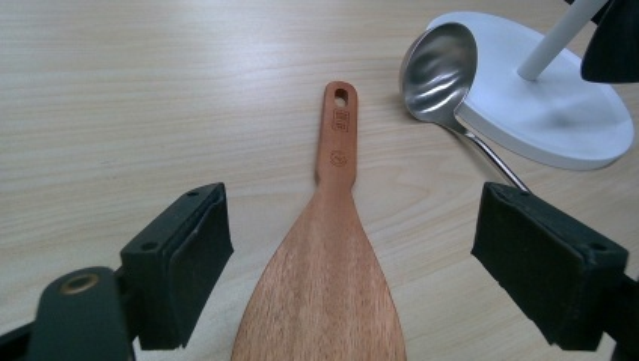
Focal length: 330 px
> Looking at this photo, is the steel ladle located at (x=440, y=71) or the wooden spatula located at (x=327, y=254) farther from where the picture was taken?
steel ladle
> So how far away from us is pixel (x=588, y=256) in this picture (inches)? Just the number.
2.4
> how much behind pixel (x=281, y=289) is pixel (x=143, y=23)
Report lengths in inches. Just the number.
3.7
> Compared with pixel (x=94, y=122), is pixel (x=213, y=87) farther from the camera?
yes
> Checking: how far is pixel (x=404, y=95) from my camera right now (inches)? Just the number.
9.0
> Using depth, how far is the wooden spatula located at (x=327, y=254) from pixel (x=281, y=289) (inches)? Just the number.
1.1
> Calculate the distance from the steel ladle located at (x=440, y=71) to pixel (x=213, y=87). Report lengths in inches. Just the number.
6.4
> How far from the camera would you say pixel (x=86, y=288) is (inches)? Just the number.
2.4
